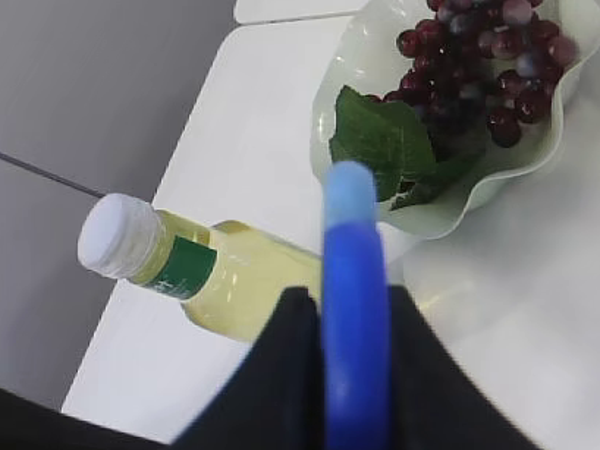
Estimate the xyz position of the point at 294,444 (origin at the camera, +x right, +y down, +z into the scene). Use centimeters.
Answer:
(0.0, 2.3, 7.8)

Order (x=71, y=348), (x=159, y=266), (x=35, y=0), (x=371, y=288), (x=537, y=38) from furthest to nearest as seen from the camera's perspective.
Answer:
1. (x=71, y=348)
2. (x=35, y=0)
3. (x=537, y=38)
4. (x=159, y=266)
5. (x=371, y=288)

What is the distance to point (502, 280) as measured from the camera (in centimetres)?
42.5

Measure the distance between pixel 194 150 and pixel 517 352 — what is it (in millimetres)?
450

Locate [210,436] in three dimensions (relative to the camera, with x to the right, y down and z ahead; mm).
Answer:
(-9, 22, 79)

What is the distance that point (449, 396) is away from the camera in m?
0.085

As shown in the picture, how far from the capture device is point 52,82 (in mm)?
1050

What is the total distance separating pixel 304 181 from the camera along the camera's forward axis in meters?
0.602

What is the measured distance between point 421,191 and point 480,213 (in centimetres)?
4.3

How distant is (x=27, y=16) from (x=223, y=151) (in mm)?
476

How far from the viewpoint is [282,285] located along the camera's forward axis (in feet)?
1.343

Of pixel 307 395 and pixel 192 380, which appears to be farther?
pixel 192 380

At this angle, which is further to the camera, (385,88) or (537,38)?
(385,88)

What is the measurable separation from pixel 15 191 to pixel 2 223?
0.157ft

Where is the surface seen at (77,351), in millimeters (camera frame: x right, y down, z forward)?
(-338, 190, 1155)

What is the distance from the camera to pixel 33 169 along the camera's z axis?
105.9 centimetres

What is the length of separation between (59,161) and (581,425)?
88.9 centimetres

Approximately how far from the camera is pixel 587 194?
0.402 m

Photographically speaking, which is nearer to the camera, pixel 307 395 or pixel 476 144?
pixel 307 395

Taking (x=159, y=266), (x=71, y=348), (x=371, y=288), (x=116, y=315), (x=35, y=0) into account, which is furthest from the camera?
(x=71, y=348)

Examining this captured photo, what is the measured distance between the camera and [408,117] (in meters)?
0.422

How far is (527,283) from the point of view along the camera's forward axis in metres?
0.413
